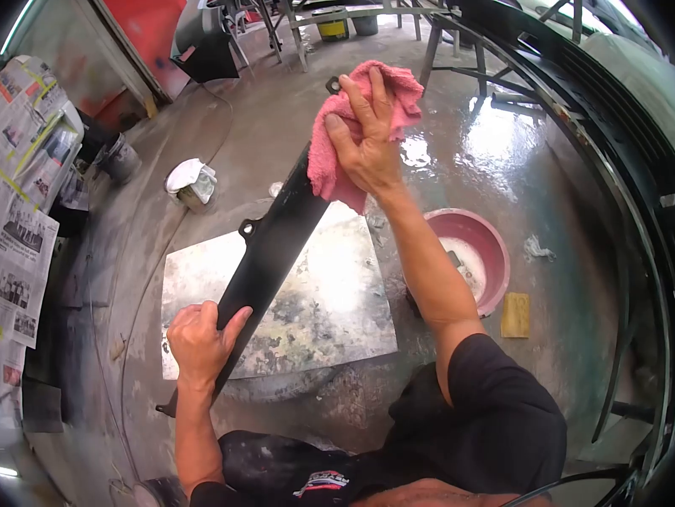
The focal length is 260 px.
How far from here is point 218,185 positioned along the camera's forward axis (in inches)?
45.10

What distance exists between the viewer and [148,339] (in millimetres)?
908

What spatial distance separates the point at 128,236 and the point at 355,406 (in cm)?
154.4

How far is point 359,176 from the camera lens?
29.1cm

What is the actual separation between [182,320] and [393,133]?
0.359 meters

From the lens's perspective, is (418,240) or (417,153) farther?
(417,153)

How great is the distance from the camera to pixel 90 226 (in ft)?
4.620

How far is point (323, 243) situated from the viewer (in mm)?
659

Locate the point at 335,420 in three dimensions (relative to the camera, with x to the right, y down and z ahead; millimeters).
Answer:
(-3, 493, 654)

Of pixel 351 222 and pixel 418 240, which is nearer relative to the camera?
pixel 418 240

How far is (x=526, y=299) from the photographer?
66.5cm

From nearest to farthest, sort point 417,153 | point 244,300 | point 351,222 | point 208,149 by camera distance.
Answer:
point 244,300
point 351,222
point 417,153
point 208,149

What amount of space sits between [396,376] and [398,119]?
65.4 cm

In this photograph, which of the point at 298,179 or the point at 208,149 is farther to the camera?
the point at 208,149

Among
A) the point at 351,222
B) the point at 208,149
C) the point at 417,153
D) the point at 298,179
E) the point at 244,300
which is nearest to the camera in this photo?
the point at 298,179

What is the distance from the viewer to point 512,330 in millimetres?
640

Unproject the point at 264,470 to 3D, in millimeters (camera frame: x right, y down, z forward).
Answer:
(-116, 354, 300)

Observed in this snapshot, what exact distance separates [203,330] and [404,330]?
0.560 meters

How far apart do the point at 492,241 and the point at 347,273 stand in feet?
1.236

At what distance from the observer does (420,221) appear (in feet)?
1.054

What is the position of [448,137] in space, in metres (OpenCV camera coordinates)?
(0.531, -0.553, 1.069)

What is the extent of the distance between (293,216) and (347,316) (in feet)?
1.071

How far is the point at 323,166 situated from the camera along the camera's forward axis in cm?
28.3
